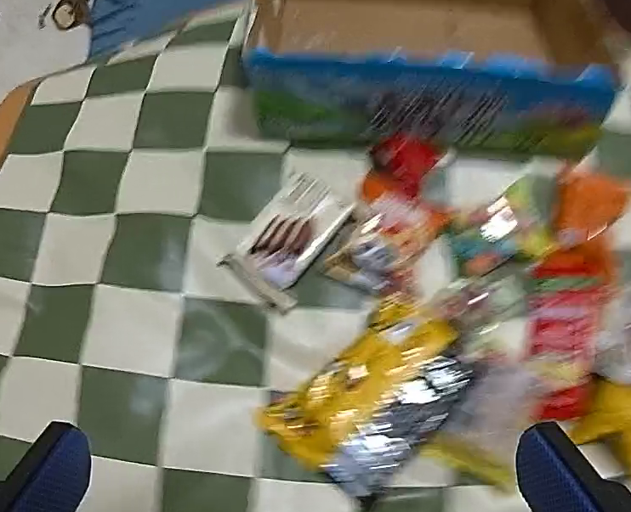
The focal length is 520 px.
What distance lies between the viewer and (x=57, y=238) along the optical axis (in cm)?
48.1

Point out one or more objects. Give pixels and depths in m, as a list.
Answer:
- orange bag (596, 207): 0.443 m
- bear-print pillow (9, 37): 1.126 m
- open cardboard box (426, 12): 0.571 m
- white packet (290, 237): 0.458 m
- red packet (562, 343): 0.407 m
- green-and-white checkered blanket (128, 224): 0.483 m

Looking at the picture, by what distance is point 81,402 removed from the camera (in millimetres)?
408

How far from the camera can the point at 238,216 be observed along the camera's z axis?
48.4cm

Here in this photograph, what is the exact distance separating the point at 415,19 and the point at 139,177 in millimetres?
364

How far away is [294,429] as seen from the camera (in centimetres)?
39.9

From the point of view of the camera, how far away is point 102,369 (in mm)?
422

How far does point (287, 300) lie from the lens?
0.433 meters

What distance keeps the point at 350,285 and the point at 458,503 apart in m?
0.209

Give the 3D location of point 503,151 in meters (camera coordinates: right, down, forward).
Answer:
(0.180, -0.101, 0.474)

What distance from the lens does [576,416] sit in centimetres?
38.3

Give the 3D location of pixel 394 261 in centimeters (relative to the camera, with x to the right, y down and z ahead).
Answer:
(6.7, 0.4, 44.3)

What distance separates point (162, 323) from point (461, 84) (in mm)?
323

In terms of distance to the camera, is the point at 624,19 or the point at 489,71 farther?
the point at 624,19

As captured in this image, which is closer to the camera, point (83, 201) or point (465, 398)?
point (465, 398)

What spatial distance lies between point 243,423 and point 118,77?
0.429 meters

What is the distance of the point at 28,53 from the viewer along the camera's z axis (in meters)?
1.111

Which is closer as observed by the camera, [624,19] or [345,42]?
[345,42]
